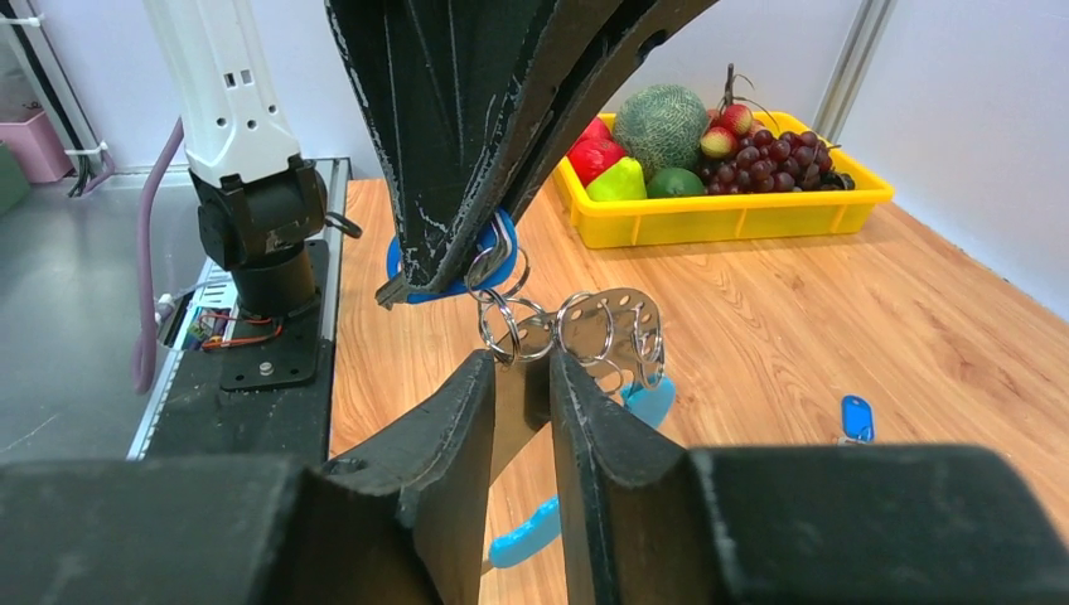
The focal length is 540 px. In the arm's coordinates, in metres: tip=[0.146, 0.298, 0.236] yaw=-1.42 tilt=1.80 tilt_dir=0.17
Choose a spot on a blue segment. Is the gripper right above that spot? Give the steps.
Blue segment: at (488, 238)
Going straight down, the gripper lands at: (507, 364)
Error right in the picture ≈ -0.006 m
Error up in the picture ≈ 0.006 m
Picture right, in the arm's axes = (cos(yaw), sin(yaw)) = (cos(-1.42), sin(-1.42)) = (0.150, -0.989)
Picture up, in the arm's axes = (-sin(yaw), cos(yaw)) = (0.989, 0.150)
Move = error right × picture right + error up × picture up = -0.006 × (0.150, -0.989) + 0.006 × (0.989, 0.150) = (0.005, 0.007) m
New position = tip + move = (0.146, 0.298) + (0.005, 0.007) = (0.151, 0.305) m
Distance to move = √(0.005² + 0.007²) = 0.009 m
Lined up (within 0.02 m)? 0.009 < 0.02, so yes
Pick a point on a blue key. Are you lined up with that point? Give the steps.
Blue key: at (859, 422)
Going straight down, the gripper lands at: (507, 364)
Error right in the picture ≈ 0.277 m
Error up in the picture ≈ 0.172 m (as if seen from straight overhead; perspective puts the point's pixel below the landing spot)
Picture right, in the arm's axes = (cos(yaw), sin(yaw)) = (cos(-1.42), sin(-1.42)) = (0.150, -0.989)
Picture up, in the arm's axes = (-sin(yaw), cos(yaw)) = (0.989, 0.150)
Move = error right × picture right + error up × picture up = 0.277 × (0.150, -0.989) + 0.172 × (0.989, 0.150) = (0.212, -0.248) m
New position = tip + move = (0.146, 0.298) + (0.212, -0.248) = (0.358, 0.050) m
Distance to move = √(0.212² + (-0.248)²) = 0.326 m
Lined up (within 0.02 m)? 0.326 ≥ 0.02, so no
